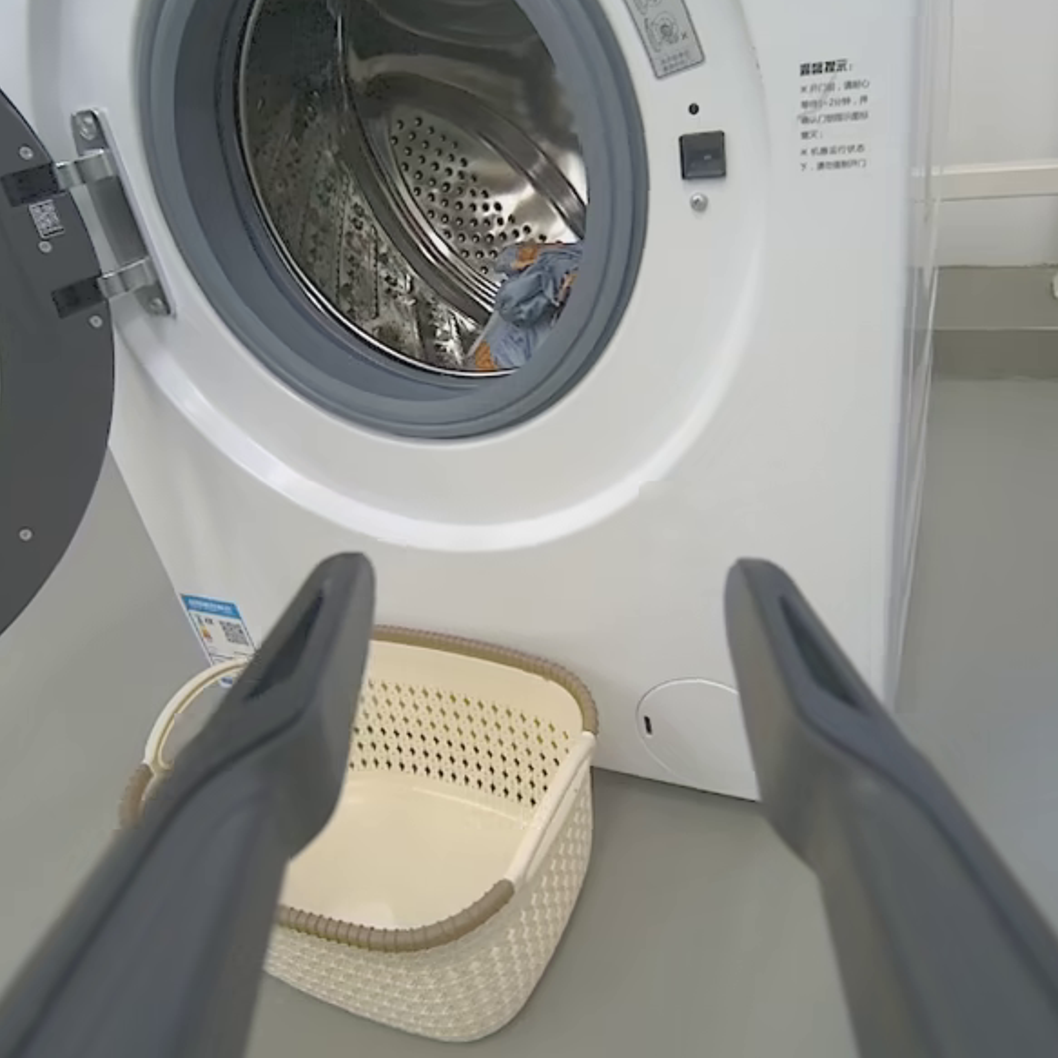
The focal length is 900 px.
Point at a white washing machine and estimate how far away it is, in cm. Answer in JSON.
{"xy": [445, 22], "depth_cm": 73.5}
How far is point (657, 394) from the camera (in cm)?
49.2
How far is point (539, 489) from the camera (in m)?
0.558
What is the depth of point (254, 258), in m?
0.599
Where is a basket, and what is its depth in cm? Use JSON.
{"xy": [438, 942], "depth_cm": 41.6}
